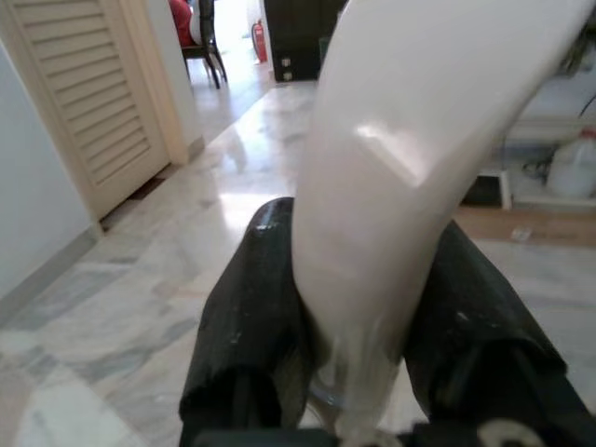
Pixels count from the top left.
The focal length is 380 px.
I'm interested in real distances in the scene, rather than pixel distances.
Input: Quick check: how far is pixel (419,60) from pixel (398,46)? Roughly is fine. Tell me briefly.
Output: The Euclidean distance from pixel (419,60) to pixel (398,46) measures 5mm.
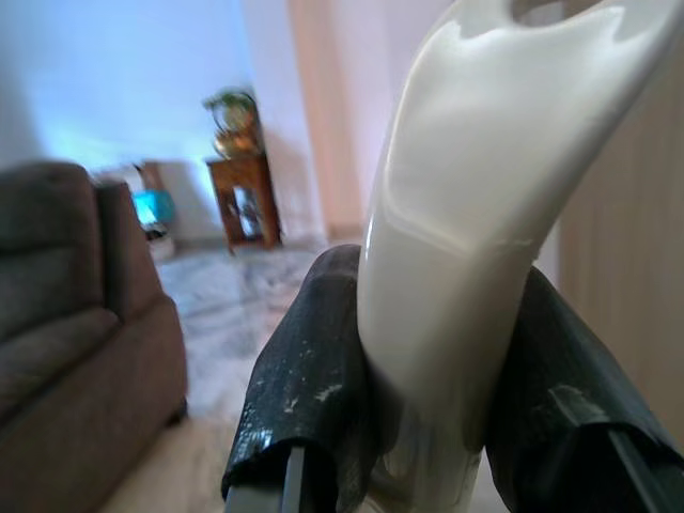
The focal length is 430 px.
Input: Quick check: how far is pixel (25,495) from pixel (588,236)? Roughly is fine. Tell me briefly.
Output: The Euclidean distance from pixel (25,495) to pixel (588,236) measures 1313mm.
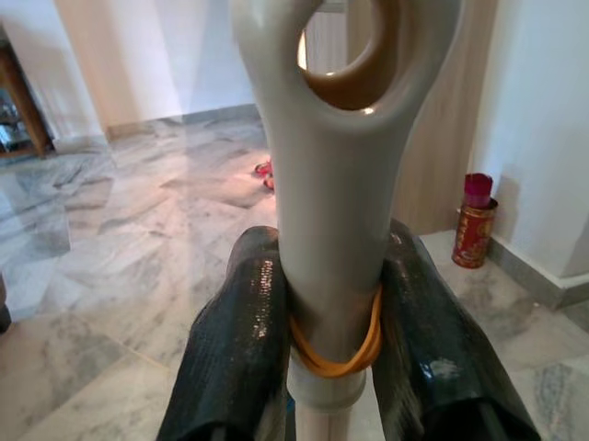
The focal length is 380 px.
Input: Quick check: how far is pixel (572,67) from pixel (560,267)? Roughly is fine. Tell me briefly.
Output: The Euclidean distance from pixel (572,67) to pixel (560,267) measures 521mm.
